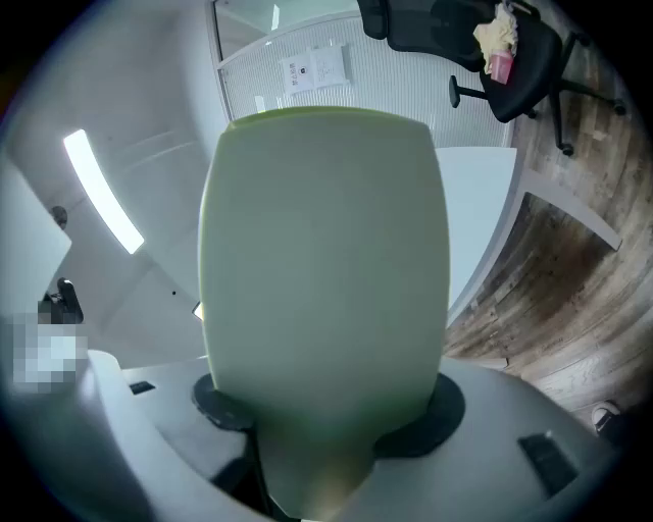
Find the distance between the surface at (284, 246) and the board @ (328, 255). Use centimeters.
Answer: Best guess: 2.0 centimeters.
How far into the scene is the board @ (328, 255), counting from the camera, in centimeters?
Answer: It's about 6.7 centimeters away.
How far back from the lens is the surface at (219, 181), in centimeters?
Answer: Its depth is about 6.7 centimeters.
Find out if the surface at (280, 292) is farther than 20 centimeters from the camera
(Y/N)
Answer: N
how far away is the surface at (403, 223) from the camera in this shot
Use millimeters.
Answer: 67 millimeters.
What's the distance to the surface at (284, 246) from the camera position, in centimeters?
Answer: The depth is 6.7 centimeters.
